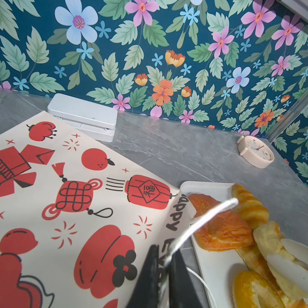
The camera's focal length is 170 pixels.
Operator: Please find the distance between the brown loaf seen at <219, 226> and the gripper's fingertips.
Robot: roughly 25.2 centimetres
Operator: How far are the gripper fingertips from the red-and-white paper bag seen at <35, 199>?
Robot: roughly 14.2 centimetres
